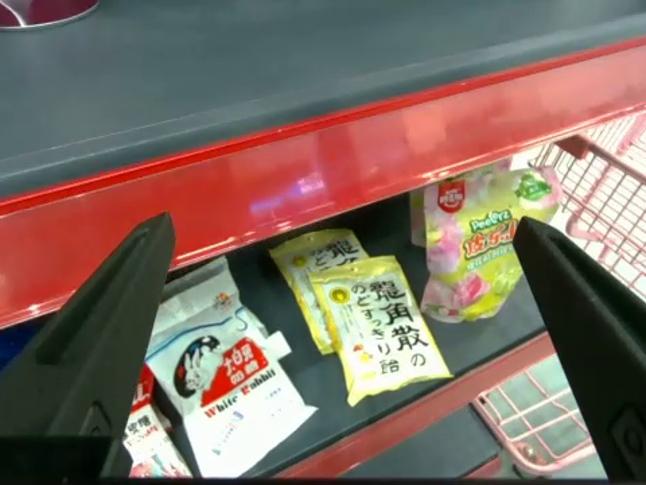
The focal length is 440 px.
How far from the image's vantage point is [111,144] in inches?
5.82

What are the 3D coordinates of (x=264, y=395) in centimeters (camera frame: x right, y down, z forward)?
(-6.7, 17.3, 49.4)

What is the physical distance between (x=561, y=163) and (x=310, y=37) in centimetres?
49.0

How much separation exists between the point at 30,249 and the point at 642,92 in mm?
304

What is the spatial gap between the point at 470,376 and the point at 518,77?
0.441 metres

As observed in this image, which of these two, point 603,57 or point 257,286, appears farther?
point 257,286

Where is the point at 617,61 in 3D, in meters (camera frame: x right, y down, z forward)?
(0.151, -0.093, 0.232)

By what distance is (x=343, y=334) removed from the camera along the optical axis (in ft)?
1.808

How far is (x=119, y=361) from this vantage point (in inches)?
3.63

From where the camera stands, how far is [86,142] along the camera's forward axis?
0.146 meters

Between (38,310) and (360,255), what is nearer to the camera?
(38,310)

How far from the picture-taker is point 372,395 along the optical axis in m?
0.525

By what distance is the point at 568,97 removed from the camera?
225 mm

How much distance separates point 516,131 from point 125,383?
203 millimetres

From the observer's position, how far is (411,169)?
0.198 metres

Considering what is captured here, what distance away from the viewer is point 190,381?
0.486 m

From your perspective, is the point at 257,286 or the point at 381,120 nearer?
the point at 381,120
